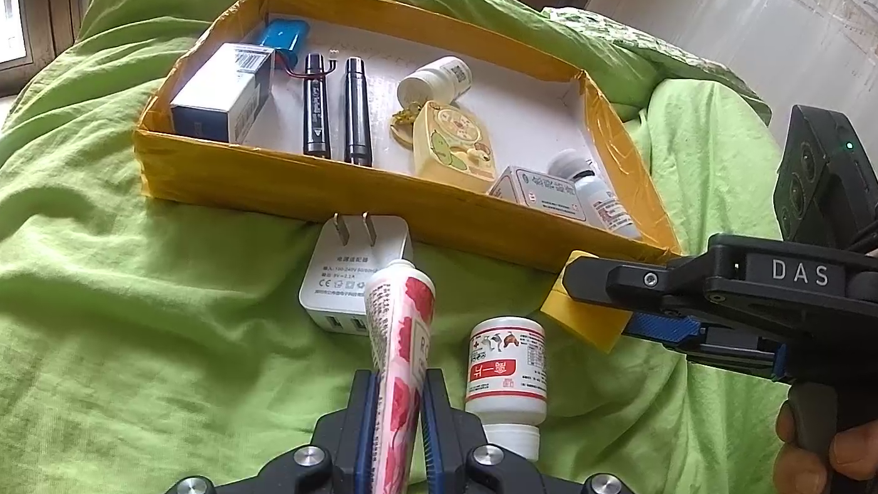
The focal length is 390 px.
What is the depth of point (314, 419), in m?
0.14
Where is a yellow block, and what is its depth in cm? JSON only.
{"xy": [582, 316], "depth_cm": 14.8}
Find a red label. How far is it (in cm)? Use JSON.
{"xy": [507, 372], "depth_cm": 14.6}
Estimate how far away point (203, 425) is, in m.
0.12
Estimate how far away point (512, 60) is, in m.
0.31
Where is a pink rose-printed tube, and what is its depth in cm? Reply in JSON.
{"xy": [398, 366], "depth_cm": 9.8}
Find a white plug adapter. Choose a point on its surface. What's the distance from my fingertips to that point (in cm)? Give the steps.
Where the fingertips would meet: at (396, 383), depth ≈ 13.1 cm
White plug adapter: at (353, 272), depth ≈ 15.3 cm
Ahead = object depth − fingertip depth = 15.3 − 13.1 = 2.2 cm
Right of the fingertips ≈ -1.7 cm
Down from the fingertips ≈ -3.9 cm
Straight-line distance = √(ahead² + right² + down²) = √(2.2² + (-1.7)² + (-3.9)²) = 4.8 cm
